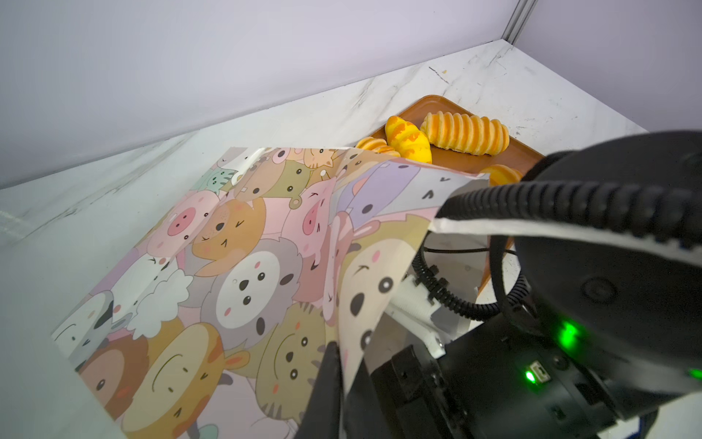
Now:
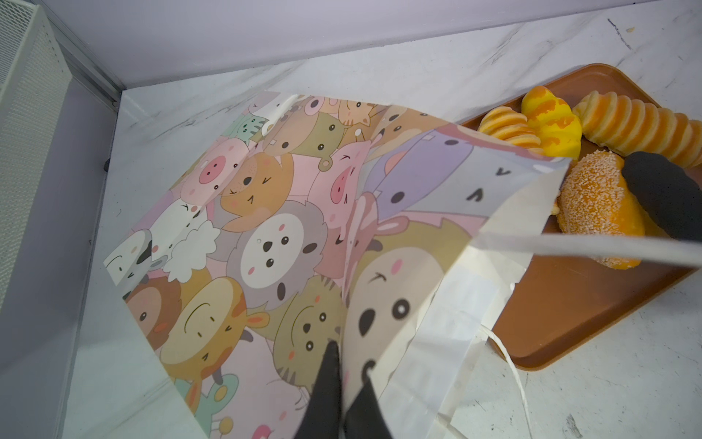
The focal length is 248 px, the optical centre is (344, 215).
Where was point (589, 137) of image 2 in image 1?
[436, 144]
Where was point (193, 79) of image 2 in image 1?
[73, 169]
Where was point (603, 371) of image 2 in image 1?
hidden
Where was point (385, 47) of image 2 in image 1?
[270, 108]
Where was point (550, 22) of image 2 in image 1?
[392, 74]
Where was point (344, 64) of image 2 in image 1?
[234, 128]
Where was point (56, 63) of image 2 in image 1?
out of view
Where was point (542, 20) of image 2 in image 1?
[386, 73]
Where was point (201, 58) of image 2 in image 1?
[80, 148]
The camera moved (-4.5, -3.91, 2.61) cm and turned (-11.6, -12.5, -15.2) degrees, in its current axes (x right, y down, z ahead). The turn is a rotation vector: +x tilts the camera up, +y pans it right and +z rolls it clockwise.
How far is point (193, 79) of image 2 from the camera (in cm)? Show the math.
In image 1: (73, 169)
Lens distortion: small, but non-square pixels can throw off triangulation
Estimated depth ≈ 41.2 cm
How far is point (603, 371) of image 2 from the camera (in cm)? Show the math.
In image 1: hidden, so can't triangulate
Estimated depth ≈ 25.5 cm
